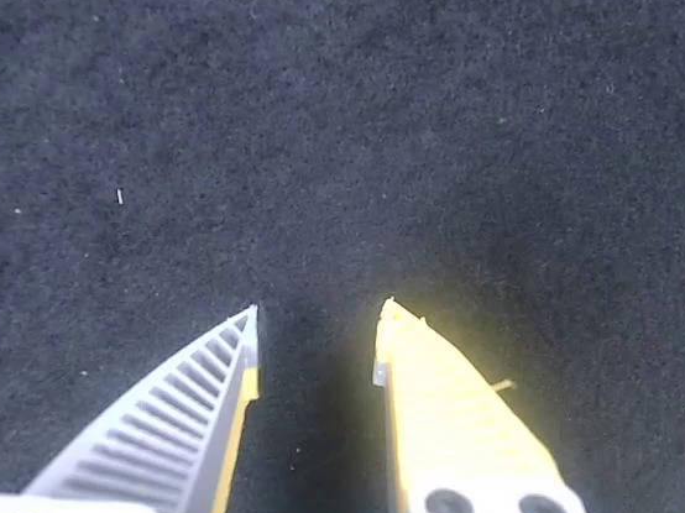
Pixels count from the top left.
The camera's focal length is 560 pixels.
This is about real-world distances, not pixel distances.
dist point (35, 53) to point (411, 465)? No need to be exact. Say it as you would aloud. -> four inches
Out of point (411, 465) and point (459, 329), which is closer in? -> point (411, 465)
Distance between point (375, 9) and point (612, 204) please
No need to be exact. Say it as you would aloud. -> three inches
